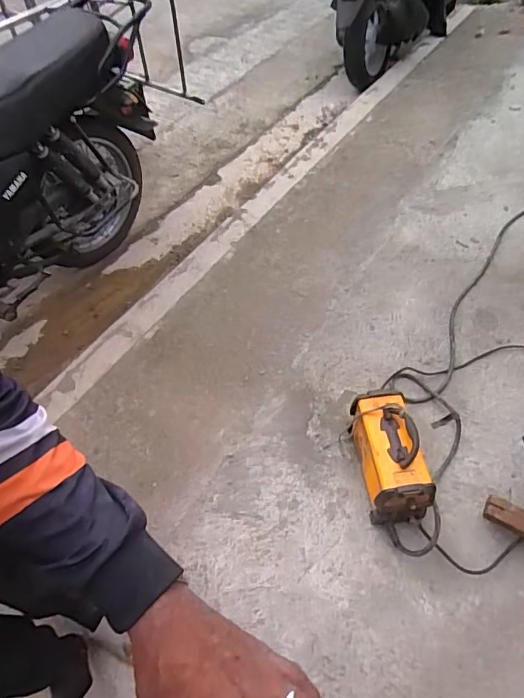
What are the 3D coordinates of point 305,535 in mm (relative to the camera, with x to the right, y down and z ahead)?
(110, 473, 1157)

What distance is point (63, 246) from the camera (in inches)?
71.33

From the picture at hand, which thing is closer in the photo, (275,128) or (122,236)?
(122,236)

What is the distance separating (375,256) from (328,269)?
0.195 m

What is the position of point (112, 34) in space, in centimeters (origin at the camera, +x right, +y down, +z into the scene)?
(-52.3, -110.1, 161.2)

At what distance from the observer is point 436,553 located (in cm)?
109.8

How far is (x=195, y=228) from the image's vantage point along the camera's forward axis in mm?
2228

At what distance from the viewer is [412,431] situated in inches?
42.47

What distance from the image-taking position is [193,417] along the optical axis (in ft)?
4.560

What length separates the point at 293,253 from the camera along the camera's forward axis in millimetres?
1816

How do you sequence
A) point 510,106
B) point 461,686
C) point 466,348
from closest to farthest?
point 461,686 → point 466,348 → point 510,106

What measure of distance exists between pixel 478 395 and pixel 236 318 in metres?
0.830

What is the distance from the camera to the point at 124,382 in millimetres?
1484

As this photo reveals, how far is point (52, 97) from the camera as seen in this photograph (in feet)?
4.839

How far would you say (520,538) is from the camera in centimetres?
109.9

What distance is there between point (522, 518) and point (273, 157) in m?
2.141

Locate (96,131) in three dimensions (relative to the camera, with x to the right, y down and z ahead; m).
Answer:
(-0.650, -0.859, 1.811)

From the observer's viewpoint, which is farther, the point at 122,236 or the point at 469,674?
the point at 122,236

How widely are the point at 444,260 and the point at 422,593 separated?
1176mm

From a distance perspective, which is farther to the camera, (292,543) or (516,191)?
(516,191)

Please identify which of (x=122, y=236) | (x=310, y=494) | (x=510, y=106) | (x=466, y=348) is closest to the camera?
(x=310, y=494)

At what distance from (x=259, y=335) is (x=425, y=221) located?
0.883 metres

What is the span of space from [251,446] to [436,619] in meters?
0.613
